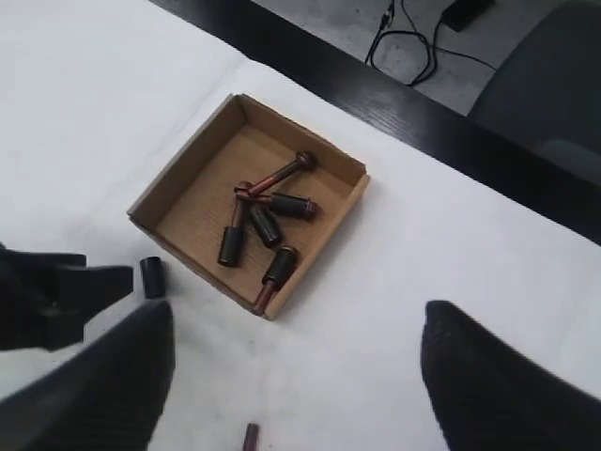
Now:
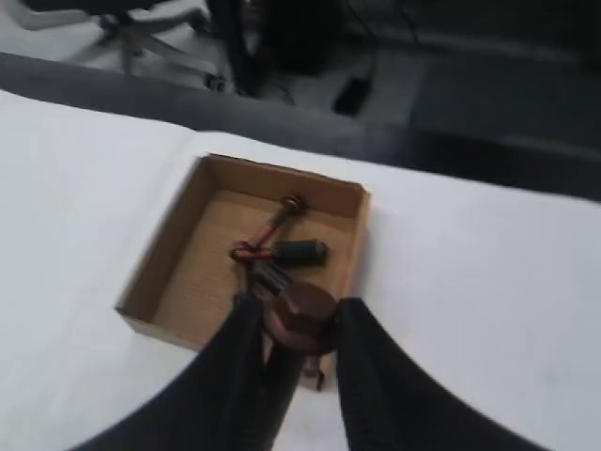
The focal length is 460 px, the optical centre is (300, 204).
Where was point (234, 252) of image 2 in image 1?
[236, 190]
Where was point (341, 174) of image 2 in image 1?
[362, 141]
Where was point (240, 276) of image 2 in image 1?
[236, 212]
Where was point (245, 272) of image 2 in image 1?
[241, 209]
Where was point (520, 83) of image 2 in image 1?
out of view
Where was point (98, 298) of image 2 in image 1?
[125, 192]
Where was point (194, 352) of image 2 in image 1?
[182, 264]
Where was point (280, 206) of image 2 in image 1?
[294, 158]
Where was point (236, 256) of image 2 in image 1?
[237, 195]
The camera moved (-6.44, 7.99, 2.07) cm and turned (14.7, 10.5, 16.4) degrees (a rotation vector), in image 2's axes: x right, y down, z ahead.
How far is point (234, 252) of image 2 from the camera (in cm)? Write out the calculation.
In image 1: (236, 190)
Lens distortion: small
Corrected for the turn = (236, 190) rotated by (-14.7, -10.5, -16.4) degrees = (160, 344)
Shift in y = 344 - 252 = 92 px
Pixels from centre = 344 - 204 = 140 px
Depth = (focal length * move down - pixels from centre * move ahead) / shift = (460 * 7.99 - 140 * 2.07) / 92 = (3675.4 - 289.8) / 92 = 3385.6 / 92 = 36.8 cm
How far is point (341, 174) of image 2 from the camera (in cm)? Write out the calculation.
In image 1: (362, 141)
Lens distortion: small
Corrected for the turn = (362, 141) rotated by (-14.7, -10.5, -16.4) degrees = (275, 256)
Shift in y = 256 - 174 = 82 px
Pixels from centre = 256 - 204 = 52 px
Depth = (focal length * move down - pixels from centre * move ahead) / shift = (460 * 7.99 - 52 * 2.07) / 82 = (3675.4 - 107.64) / 82 = 3567.76 / 82 = 43.5 cm
